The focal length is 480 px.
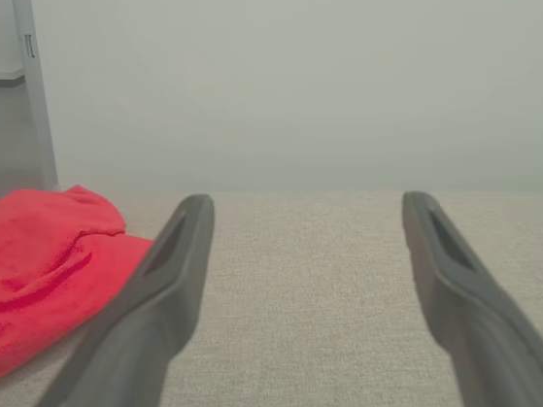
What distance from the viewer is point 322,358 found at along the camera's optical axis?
0.994 ft

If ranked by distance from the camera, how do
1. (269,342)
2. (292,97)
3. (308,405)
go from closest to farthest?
(308,405), (269,342), (292,97)

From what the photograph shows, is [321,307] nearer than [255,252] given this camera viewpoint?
Yes

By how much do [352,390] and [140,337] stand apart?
0.24 m

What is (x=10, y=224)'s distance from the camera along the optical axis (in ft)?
1.21

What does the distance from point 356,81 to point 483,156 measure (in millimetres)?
287

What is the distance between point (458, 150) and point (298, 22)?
0.37 m

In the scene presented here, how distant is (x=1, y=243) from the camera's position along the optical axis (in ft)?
1.18

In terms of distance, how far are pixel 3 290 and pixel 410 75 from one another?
26.86 inches

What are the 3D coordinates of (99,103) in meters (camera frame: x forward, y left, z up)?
(0.819, 0.289, 0.170)

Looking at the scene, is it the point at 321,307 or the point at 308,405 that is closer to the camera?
the point at 308,405

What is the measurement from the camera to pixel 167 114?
82.7cm

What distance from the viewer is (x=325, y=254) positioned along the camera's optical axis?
41.0 cm

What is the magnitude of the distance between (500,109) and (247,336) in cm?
70.3

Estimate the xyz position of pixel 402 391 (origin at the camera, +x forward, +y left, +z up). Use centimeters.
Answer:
(27.9, -7.7, -11.0)

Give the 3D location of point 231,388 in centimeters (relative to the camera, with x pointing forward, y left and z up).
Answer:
(28.6, 2.3, -10.7)

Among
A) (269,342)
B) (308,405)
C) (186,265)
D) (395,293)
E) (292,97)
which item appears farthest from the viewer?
(292,97)

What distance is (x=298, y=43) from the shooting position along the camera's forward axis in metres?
0.77

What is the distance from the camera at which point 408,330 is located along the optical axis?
321mm

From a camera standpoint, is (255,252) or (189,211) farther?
(255,252)

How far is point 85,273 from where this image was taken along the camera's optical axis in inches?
13.12

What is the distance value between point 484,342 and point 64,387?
5.8cm

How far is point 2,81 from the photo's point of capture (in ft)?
9.22
